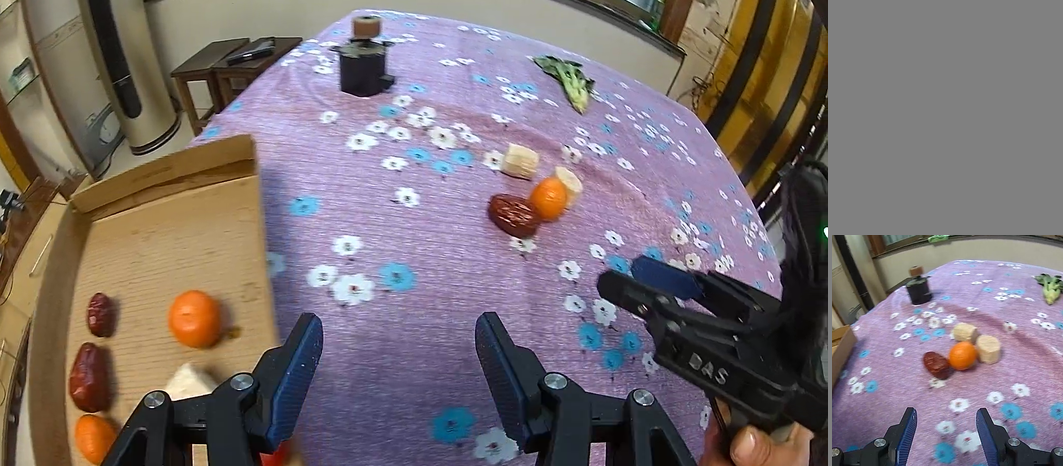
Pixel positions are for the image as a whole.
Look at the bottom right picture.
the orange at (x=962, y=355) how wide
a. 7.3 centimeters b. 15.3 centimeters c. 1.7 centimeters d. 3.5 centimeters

d

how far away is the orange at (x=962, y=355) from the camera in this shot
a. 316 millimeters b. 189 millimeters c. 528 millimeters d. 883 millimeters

b

